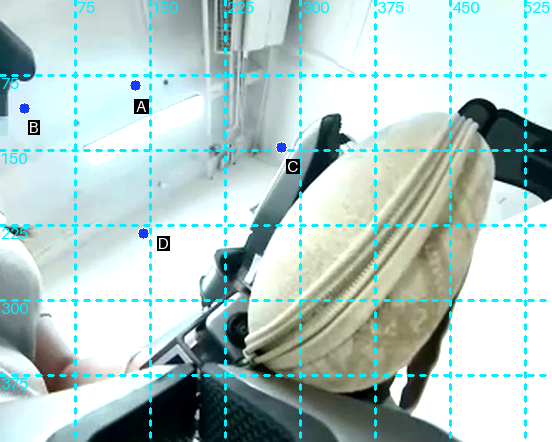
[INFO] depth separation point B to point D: 1.55 m.
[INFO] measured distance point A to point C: 2.07 m.
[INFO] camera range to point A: 2.07 m.
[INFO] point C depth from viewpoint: 3.56 m.
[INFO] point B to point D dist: 1.99 m.
